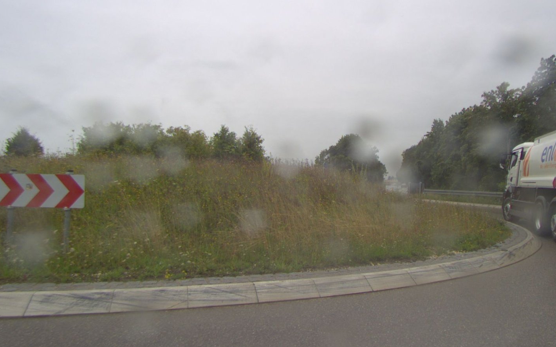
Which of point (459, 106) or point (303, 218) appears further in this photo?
point (459, 106)

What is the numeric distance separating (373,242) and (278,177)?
4.83 meters

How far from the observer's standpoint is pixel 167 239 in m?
6.79

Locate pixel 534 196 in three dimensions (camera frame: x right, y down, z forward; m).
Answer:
(6.14, 0.53, 9.08)

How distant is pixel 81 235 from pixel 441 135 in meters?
55.1

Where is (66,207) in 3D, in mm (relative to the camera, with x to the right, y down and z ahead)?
(-3302, 511, 6107)

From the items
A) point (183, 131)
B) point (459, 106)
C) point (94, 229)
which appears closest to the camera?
point (94, 229)

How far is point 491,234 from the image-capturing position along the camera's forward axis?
8.92 meters

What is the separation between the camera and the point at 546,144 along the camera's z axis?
8941mm

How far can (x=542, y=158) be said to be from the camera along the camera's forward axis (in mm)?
8984

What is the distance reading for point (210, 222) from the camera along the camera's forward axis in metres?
7.56

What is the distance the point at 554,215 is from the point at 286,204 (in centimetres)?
641

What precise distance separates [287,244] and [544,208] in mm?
6613

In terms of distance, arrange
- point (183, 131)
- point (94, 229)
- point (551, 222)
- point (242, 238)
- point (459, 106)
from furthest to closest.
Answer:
point (459, 106) → point (183, 131) → point (551, 222) → point (242, 238) → point (94, 229)

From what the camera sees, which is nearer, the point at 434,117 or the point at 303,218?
the point at 303,218

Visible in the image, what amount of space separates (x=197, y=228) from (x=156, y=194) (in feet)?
4.32

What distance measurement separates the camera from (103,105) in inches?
245

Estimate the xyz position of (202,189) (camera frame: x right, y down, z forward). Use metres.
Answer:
(-1.77, 0.37, 9.02)

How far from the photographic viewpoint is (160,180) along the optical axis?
9148mm

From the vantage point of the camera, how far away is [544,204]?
29.2ft

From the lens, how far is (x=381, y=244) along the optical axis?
6597 millimetres

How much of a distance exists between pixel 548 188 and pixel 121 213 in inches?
365

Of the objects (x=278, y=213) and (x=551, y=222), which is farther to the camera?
(x=551, y=222)
